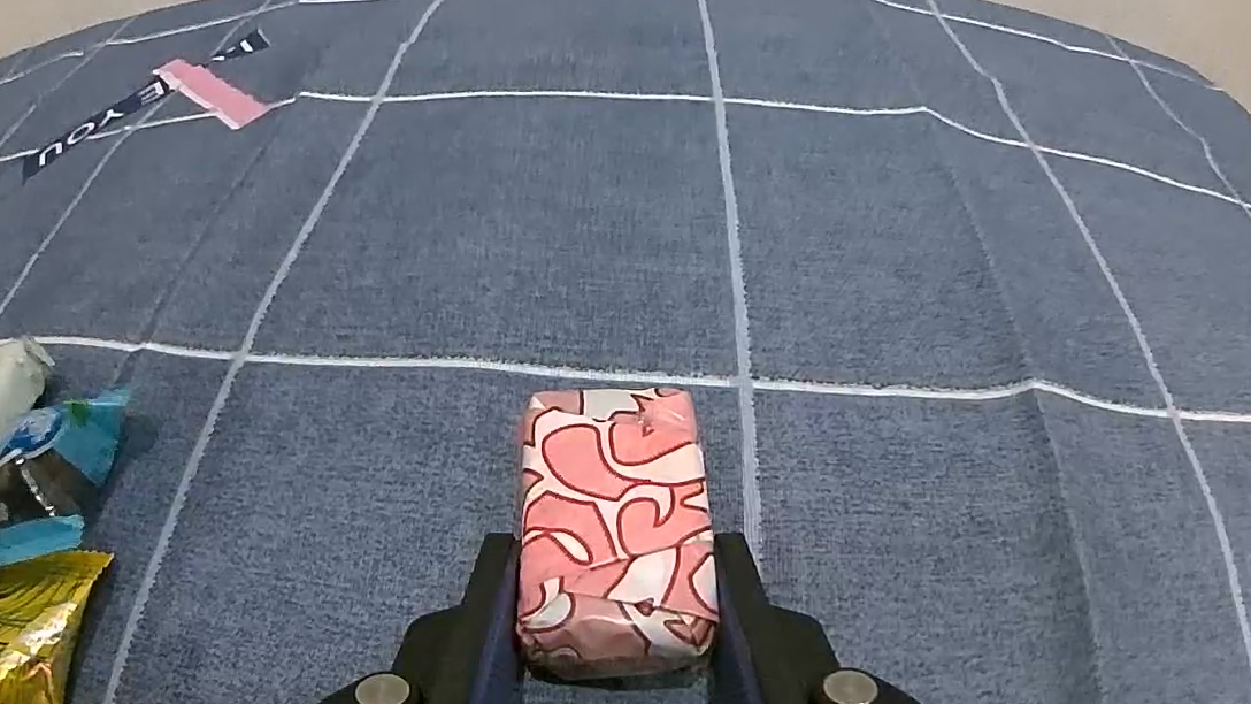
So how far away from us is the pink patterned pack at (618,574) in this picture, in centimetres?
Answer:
Roughly 11 centimetres from the viewpoint.
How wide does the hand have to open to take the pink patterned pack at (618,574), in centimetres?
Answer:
Best guess: 3 centimetres.
